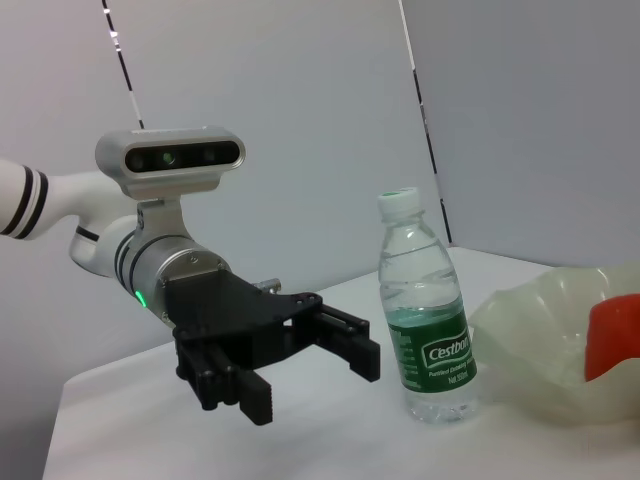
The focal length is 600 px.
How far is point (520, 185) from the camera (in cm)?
77.0
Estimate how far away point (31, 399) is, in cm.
79.3
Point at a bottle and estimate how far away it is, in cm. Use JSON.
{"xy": [430, 331], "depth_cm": 44.1}
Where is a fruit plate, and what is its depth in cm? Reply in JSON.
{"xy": [530, 341], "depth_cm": 51.6}
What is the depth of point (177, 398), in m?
0.63
